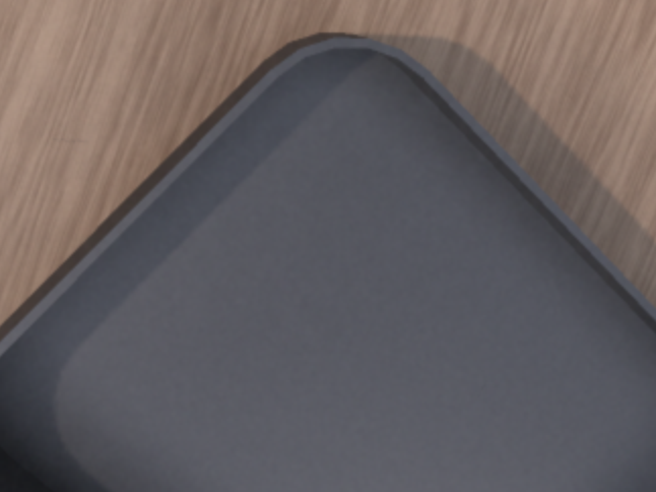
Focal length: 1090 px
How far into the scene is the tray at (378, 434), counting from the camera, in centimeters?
30.5 cm
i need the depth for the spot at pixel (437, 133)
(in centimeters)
28.8 cm
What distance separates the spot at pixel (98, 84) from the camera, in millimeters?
279 mm
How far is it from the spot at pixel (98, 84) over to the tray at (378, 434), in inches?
4.7 in
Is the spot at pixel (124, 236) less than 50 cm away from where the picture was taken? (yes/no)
Yes
